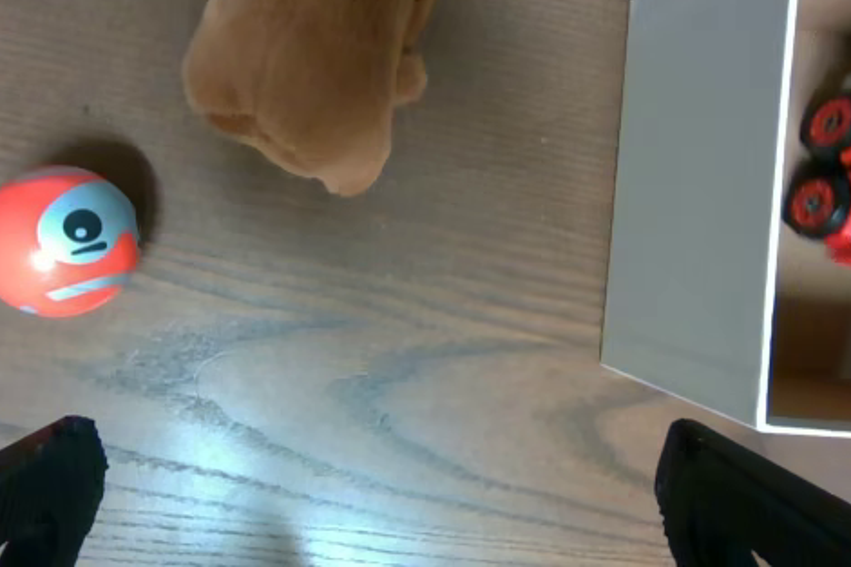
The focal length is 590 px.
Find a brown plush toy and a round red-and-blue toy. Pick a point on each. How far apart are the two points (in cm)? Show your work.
Brown plush toy: pixel (305, 66), depth ≈ 20.2 cm
Round red-and-blue toy: pixel (55, 223), depth ≈ 20.8 cm
Gap across the image ≈ 10.5 cm
Depth gap = 20.8 - 20.2 = 0.6 cm
Straight-line distance = √(gap across the image² + depth gap²) = √(10.5² + 0.6²) = 10.5 cm
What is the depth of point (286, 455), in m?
0.276
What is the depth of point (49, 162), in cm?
26.0
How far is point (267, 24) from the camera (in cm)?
19.9
